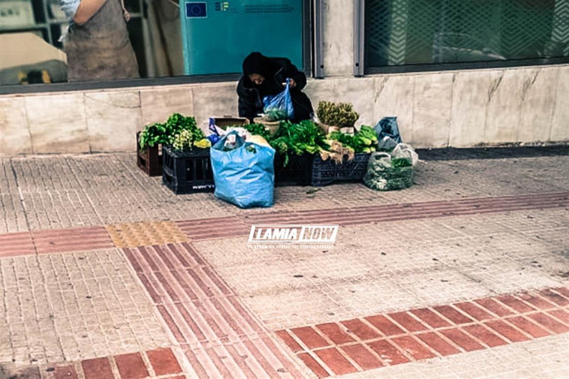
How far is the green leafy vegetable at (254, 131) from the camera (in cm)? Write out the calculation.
Edge pixels: (242, 126), (270, 139)
Actual size: about 35.4 cm
Size in pixels = sqrt((270 - 242)^2 + (139 - 126)^2) = 31 px
Focal length: about 690 px
Depth = focal length * actual size / size in pixels = 690 * 35.4 / 31 = 787.9 cm
